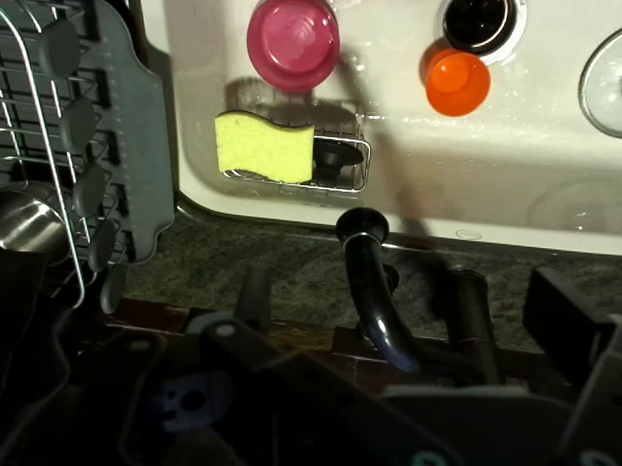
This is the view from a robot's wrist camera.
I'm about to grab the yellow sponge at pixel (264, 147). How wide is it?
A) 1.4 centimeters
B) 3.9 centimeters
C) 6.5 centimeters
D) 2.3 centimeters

C)

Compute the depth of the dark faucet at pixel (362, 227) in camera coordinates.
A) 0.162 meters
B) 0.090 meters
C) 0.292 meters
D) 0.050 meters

C)

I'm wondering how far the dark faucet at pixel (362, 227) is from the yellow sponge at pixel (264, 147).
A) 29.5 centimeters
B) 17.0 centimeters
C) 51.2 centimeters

A)

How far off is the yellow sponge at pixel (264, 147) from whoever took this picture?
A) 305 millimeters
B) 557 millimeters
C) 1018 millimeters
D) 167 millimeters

B)

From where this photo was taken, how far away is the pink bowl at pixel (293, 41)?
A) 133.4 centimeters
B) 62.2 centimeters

B)

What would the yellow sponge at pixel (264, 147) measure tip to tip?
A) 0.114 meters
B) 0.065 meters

A)

